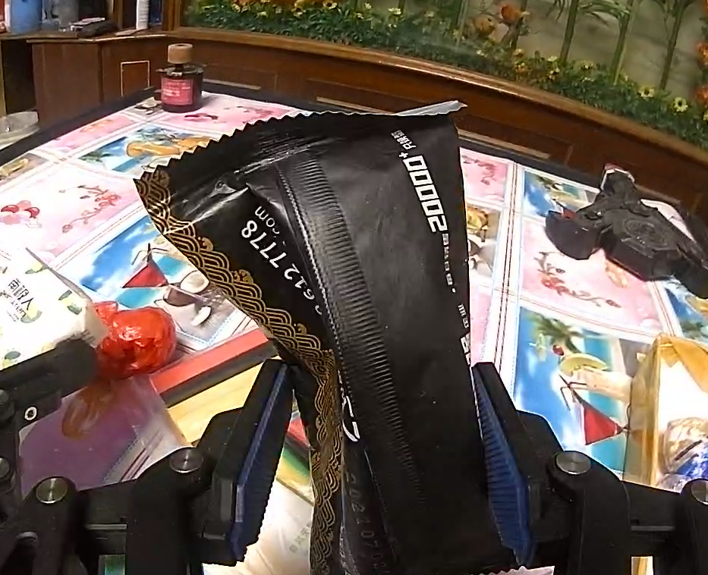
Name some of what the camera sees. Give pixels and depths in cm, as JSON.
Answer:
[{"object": "red bag", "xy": [136, 340], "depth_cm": 20.8}, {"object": "black foil pouch", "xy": [376, 344], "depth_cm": 8.9}]

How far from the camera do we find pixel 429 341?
0.302ft

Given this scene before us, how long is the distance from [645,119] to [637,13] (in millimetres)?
307

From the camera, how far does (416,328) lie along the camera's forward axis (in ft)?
0.30

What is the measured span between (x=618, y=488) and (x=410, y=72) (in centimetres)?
123.2

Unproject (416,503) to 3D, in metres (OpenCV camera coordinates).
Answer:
(0.013, 0.048, 0.095)

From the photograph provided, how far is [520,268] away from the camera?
363mm

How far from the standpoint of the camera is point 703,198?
3.420 feet

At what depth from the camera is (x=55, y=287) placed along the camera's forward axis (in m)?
0.14

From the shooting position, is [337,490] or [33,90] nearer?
[337,490]

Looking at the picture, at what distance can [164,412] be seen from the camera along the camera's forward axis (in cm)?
20.0

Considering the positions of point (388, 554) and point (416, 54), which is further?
point (416, 54)

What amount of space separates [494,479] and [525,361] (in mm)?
202

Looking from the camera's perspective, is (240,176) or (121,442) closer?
(240,176)

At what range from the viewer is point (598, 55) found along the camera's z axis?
1041 millimetres

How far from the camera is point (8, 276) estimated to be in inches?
5.74

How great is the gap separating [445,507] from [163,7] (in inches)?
63.94

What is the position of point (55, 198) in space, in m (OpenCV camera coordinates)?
(-0.272, -0.076, 0.357)
